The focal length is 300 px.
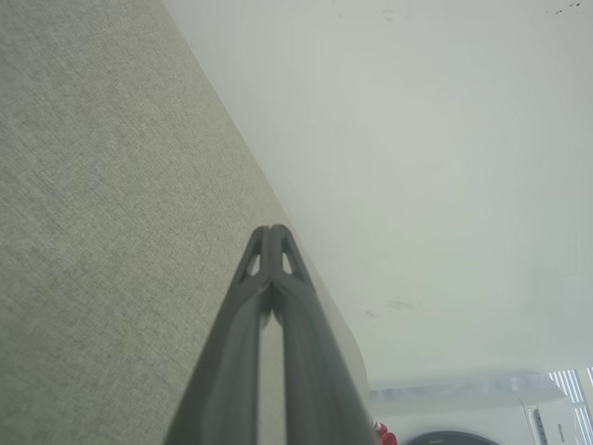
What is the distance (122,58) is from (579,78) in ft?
2.354

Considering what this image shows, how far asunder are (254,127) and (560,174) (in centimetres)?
65.4

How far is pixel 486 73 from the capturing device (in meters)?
0.531

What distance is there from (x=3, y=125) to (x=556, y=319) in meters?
1.261

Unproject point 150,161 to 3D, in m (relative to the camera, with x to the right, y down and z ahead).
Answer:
(-0.109, -0.046, 0.220)

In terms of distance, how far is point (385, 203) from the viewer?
70.6cm

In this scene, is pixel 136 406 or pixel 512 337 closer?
pixel 136 406

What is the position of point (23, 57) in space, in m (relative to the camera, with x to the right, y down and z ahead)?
(-0.148, -0.089, 0.149)

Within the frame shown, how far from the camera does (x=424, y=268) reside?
0.823m

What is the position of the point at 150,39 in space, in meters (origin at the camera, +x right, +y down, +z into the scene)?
(-0.138, -0.174, 0.272)

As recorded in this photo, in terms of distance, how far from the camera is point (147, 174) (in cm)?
21.3

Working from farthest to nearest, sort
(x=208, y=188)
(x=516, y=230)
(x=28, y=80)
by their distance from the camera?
(x=516, y=230), (x=208, y=188), (x=28, y=80)

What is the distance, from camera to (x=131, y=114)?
21.4 cm

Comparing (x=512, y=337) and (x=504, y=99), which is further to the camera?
(x=512, y=337)

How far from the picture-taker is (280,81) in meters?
0.554

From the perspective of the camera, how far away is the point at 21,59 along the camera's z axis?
0.148 meters

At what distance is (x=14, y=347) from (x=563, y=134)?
0.826 metres

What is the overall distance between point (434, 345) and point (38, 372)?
1117mm

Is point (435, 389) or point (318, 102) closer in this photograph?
point (318, 102)

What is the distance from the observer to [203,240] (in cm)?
25.3

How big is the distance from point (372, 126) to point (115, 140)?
50.3 cm

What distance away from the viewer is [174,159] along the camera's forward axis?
9.77 inches

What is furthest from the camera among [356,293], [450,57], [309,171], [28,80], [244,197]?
[356,293]
